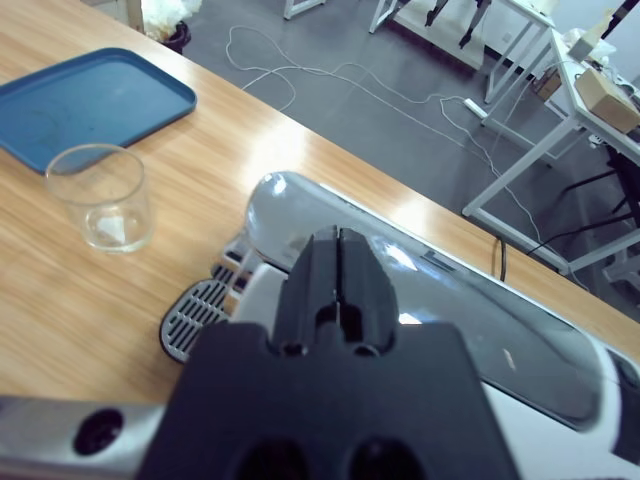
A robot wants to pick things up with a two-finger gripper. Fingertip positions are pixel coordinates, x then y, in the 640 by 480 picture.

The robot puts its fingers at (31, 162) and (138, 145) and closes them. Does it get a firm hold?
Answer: No

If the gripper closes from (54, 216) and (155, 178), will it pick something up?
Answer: Yes

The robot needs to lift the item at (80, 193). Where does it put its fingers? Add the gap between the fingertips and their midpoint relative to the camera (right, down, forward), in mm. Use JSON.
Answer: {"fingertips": [[45, 208], [157, 183]], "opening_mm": 90, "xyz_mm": [-203, -55, 268]}

